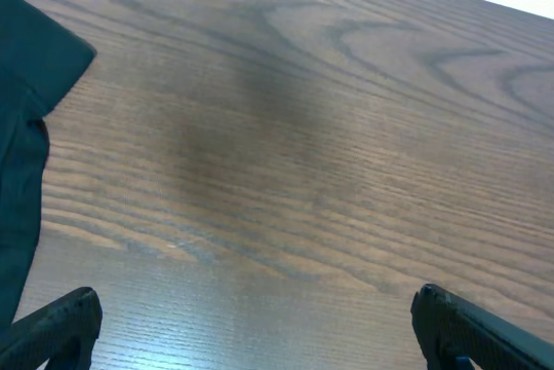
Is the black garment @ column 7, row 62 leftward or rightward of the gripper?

Left.

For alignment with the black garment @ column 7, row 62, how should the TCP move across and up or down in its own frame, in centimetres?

Left: 22.2 cm, up: 4.2 cm.

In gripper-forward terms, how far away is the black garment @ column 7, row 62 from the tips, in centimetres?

Approx. 23.9 cm.

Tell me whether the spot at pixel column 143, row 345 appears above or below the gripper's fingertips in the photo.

Below.

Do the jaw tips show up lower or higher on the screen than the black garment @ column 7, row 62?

Lower.

